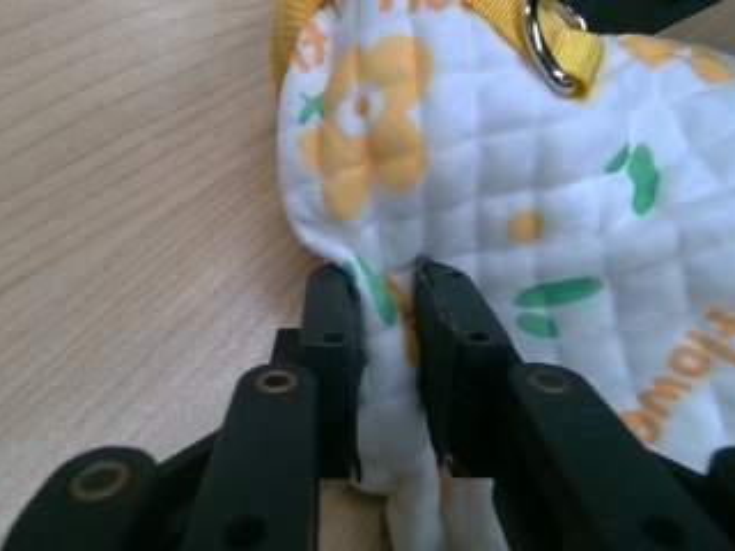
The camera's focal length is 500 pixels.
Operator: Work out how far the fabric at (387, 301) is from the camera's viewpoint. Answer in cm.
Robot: 9.4 centimetres
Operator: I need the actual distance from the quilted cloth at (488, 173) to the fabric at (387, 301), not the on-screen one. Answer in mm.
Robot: 34 millimetres
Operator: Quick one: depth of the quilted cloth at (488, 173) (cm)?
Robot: 10.2 centimetres
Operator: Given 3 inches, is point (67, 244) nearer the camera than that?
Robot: no
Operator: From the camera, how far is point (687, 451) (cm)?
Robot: 8.0 centimetres
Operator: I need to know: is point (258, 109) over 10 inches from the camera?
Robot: no
